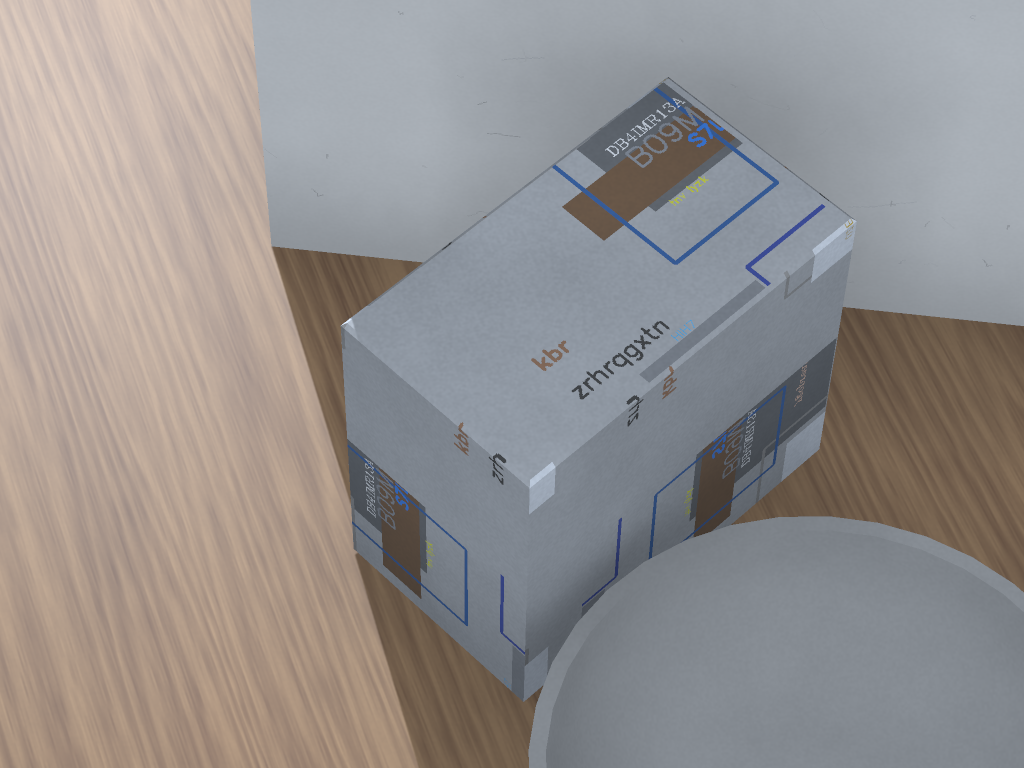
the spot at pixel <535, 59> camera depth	57.9 cm
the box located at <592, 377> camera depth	52.8 cm
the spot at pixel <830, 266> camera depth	55.3 cm
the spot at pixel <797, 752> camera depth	56.7 cm
